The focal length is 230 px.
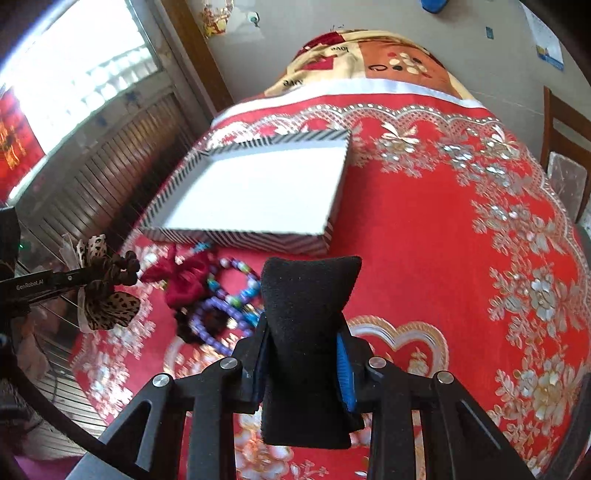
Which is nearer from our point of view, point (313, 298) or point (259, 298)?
point (313, 298)

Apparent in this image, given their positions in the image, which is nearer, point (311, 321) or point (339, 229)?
point (311, 321)

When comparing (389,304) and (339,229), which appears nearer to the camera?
(389,304)

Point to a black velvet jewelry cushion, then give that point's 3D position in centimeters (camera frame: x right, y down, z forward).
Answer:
[307, 317], at (0.5, 2.6, 10.5)

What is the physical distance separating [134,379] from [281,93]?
650 millimetres

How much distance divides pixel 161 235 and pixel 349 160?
1.027 feet

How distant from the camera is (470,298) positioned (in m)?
0.168

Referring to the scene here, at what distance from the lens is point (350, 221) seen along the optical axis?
25.4 cm

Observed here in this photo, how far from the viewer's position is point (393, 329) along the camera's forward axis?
6.98 inches

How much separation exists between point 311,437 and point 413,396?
50 mm

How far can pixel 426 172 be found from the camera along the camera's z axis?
0.885 ft

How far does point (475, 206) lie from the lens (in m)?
0.218

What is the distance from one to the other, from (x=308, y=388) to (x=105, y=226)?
0.630 m

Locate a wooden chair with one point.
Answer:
(565, 147)

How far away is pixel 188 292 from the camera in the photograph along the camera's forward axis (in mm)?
223

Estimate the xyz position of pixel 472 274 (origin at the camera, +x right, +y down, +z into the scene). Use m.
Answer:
(0.174, 0.013, 0.178)

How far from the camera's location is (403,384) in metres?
0.064

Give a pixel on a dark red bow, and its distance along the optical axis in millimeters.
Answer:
(184,277), 235 millimeters

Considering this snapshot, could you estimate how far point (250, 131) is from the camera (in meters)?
0.449

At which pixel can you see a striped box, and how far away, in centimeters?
(258, 192), 32.9 centimeters

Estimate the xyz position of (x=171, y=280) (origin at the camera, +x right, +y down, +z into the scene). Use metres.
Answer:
(-0.145, 0.021, 0.235)
